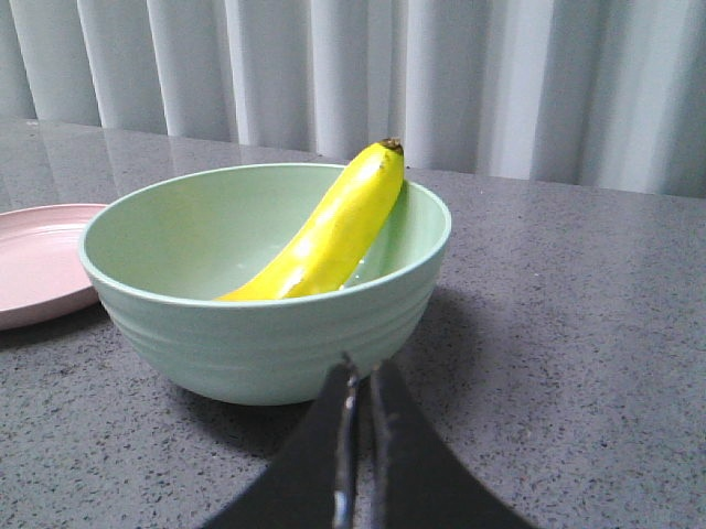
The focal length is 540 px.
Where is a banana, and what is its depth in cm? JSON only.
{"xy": [317, 261], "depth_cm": 32.5}
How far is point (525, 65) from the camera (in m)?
0.612
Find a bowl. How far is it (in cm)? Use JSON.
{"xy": [188, 237], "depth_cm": 36.7}
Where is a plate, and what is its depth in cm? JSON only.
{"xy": [45, 283], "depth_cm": 42.3}
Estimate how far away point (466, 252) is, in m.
0.477
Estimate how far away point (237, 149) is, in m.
0.808
